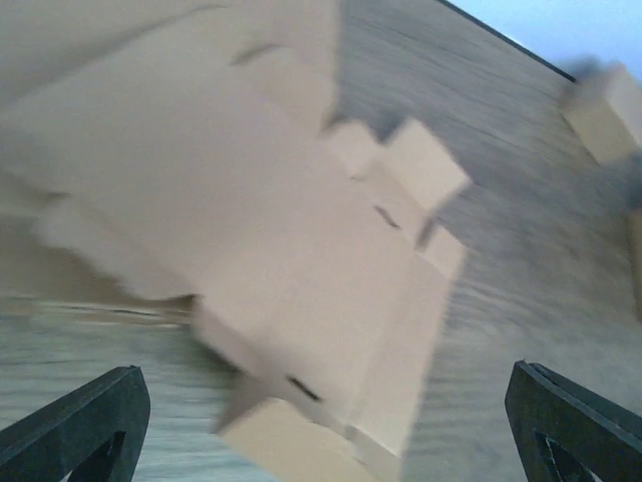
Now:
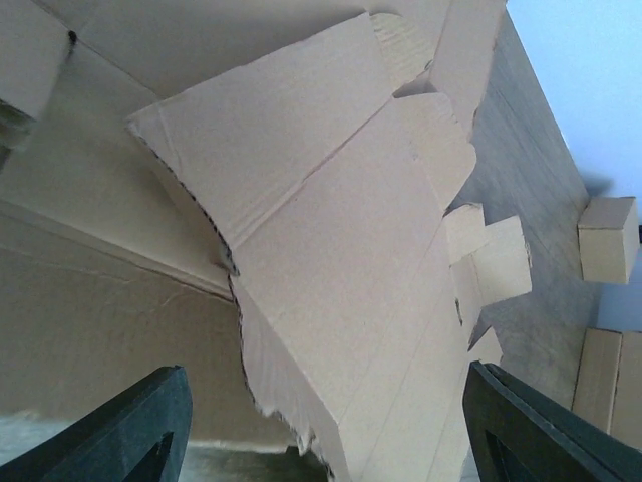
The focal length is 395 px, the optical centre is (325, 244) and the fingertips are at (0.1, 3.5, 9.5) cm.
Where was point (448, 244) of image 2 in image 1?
[340, 161]
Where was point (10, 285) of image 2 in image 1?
out of view
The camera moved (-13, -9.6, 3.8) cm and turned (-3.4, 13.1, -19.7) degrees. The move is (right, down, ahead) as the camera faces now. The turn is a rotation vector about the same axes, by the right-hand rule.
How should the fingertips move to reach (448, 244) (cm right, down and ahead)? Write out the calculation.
Same point in image 1: (340, 161)
Lens distortion: small
With the camera's turn undone = (340, 161) rotated by (3.4, -13.1, 19.7) degrees = (282, 130)
Disparity in x = 282 − 448 = -166 px
Pixels from centre = 282 − 325 = -43 px
Depth = (focal length × move right − pixels from centre × move ahead) ÷ disparity = (395 × (-13) − (-43) × 3.8) ÷ (-166) = (-5135 − (-163.4)) ÷ (-166) = -4971.6 ÷ (-166) = 29.9 cm
Right of the camera ≈ 9.5 cm
Down from the camera ≈ 0.0 cm
Offset = (right, down, depth) − fingertips = (9.5, 0.0, 29.9) − (0.1, 3.5, 9.5) = (9.4, -3.5, 20.4) cm
Between the fingers? no
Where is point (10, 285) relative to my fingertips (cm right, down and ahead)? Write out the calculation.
Same point in image 1: out of view, so can't triangulate
Depth by eye ≈ 10.6 cm
Right of the camera = (x − centre x) × depth ÷ focal length = (10 − 325) × 10.6 ÷ 395 = -8.5 cm
Down from the camera = (y − centre y) × depth ÷ focal length = (285 − 244) × 10.6 ÷ 395 = 1.1 cm
Offset = (right, down, depth) − fingertips = (-8.5, 1.1, 10.6) − (0.1, 3.5, 9.5) = (-8.6, -2.4, 1.1) cm
Between the fingers? no
